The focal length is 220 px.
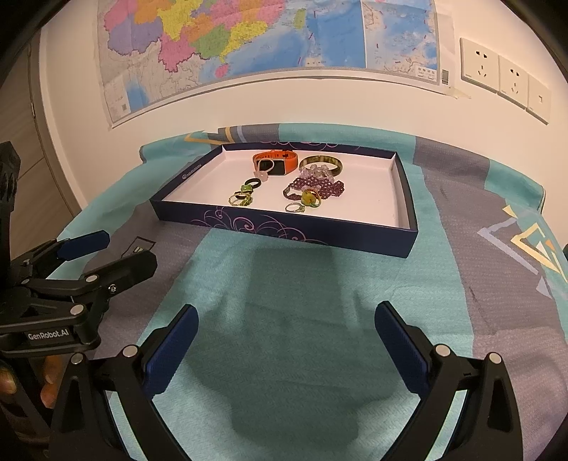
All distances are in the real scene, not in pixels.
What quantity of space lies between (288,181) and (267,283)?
0.162 meters

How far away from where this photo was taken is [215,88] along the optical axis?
0.359 metres

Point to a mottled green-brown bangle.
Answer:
(321, 165)

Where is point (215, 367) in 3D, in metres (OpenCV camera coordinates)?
(-0.046, 0.081, 0.123)

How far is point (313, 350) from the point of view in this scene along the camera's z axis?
0.128 m

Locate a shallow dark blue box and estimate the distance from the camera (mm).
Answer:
(284, 229), 195 mm

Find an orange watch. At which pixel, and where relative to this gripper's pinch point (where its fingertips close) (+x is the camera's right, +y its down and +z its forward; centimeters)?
[275, 163], offset (-1.5, -14.9, 15.5)

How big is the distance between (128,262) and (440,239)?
265 mm

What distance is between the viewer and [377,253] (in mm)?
180

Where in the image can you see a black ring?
(254,183)

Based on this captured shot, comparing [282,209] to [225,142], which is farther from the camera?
[225,142]

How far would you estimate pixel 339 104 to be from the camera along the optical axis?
323 mm

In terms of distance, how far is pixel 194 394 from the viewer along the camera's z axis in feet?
0.356

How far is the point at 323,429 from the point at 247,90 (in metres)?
0.499

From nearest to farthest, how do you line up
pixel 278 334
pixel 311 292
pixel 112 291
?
pixel 112 291 < pixel 278 334 < pixel 311 292

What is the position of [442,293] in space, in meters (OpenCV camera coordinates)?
(0.129, 0.039, 0.141)

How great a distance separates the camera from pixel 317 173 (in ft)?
0.861

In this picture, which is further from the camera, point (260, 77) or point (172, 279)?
point (260, 77)

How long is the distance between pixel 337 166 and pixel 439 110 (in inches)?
9.32

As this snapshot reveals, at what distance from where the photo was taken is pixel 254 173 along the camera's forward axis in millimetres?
308

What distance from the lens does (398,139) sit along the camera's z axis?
0.314 m
